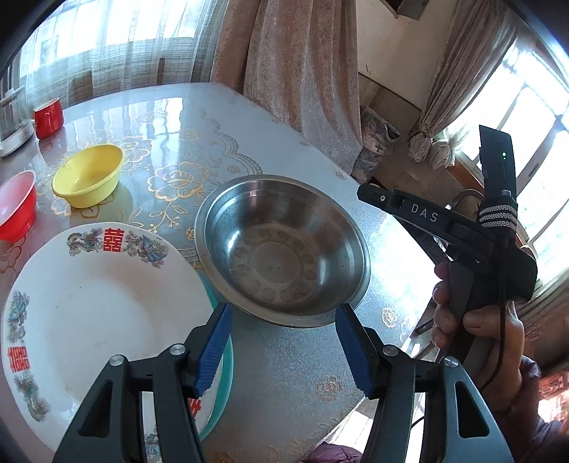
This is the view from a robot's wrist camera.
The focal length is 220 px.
**Question:** Tell me the distance between the spot at pixel (411, 190) and the spot at pixel (274, 332). Give it in cm. Use a full sentence.
**Answer:** The vector from the spot at pixel (411, 190) to the spot at pixel (274, 332) has a length of 212.1 cm.

**Question:** Tell me the distance between the spot at pixel (176, 314) and the spot at pixel (373, 261). Give it in cm. Use a full sentence.
**Answer:** The vector from the spot at pixel (176, 314) to the spot at pixel (373, 261) has a length of 27.3 cm.

**Question:** Tell me the distance between the spot at pixel (441, 337) and the spot at pixel (432, 145). Give it in cm. Use a full sentence.
**Answer:** The vector from the spot at pixel (441, 337) to the spot at pixel (432, 145) has a length of 193.8 cm.

**Question:** Distance of the spot at pixel (160, 339) from the lens? Give it in cm. Use a full sentence.
**Answer:** The spot at pixel (160, 339) is at a depth of 14.5 cm.

**Question:** Order the spot at pixel (441, 337) and the spot at pixel (373, 261) by distance to the camera: which is closest? Use a full sentence.
**Answer:** Looking at the spot at pixel (441, 337) and the spot at pixel (373, 261), the camera sits closer to the spot at pixel (441, 337).

**Question:** What is the depth value of the spot at pixel (176, 314)? Give it in cm. Use a full sentence.
**Answer:** The camera sees the spot at pixel (176, 314) at a depth of 14.9 cm.

**Question:** Depth of the spot at pixel (274, 332) from the viewer? Give it in cm. Use a full sentence.
**Answer:** The spot at pixel (274, 332) has a depth from the camera of 20.2 cm.

